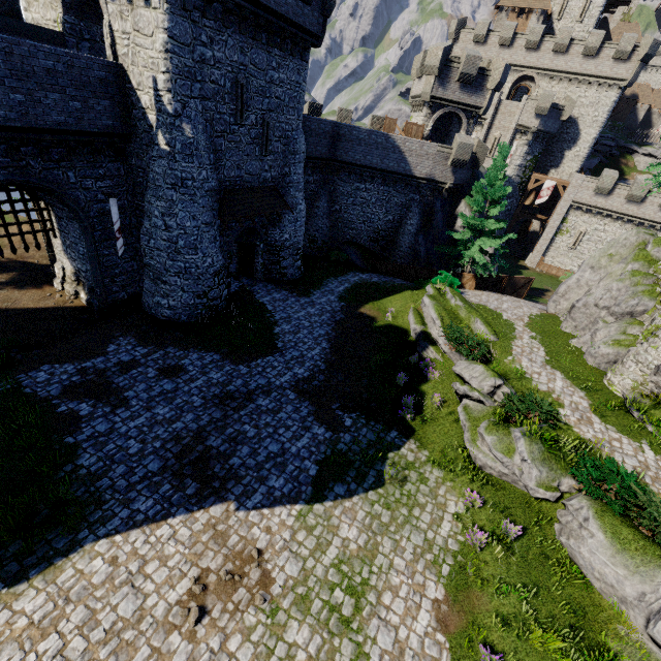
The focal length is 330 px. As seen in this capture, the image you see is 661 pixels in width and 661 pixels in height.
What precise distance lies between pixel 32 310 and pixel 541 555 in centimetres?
2432

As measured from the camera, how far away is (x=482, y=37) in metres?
39.5

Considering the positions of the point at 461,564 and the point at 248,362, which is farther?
the point at 248,362

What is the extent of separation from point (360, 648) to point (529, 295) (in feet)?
110

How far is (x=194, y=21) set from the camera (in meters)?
13.0

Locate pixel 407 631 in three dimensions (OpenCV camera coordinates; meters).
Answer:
(1.94, 7.58, 8.32)

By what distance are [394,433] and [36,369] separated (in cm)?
1502

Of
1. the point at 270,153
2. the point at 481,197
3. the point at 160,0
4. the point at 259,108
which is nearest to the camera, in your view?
the point at 160,0

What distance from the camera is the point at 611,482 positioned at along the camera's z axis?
33.8 feet

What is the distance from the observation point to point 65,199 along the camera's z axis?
1430 centimetres

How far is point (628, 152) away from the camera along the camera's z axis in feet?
197

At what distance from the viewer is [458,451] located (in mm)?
12883

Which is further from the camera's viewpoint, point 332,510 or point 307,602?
point 332,510

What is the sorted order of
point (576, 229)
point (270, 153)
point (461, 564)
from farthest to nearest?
point (576, 229), point (270, 153), point (461, 564)

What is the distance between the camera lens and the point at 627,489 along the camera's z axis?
10062 mm

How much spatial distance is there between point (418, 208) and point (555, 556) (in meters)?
26.2

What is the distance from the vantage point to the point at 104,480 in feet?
34.0

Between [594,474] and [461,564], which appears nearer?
[461,564]

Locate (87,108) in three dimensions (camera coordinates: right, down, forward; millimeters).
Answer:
(-9912, -9028, 13469)

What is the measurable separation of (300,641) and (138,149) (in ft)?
63.7

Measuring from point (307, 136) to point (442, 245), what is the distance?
13.9m

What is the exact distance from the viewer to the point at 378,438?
13328mm

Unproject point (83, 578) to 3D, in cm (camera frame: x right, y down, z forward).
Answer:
(-602, 605, 805)
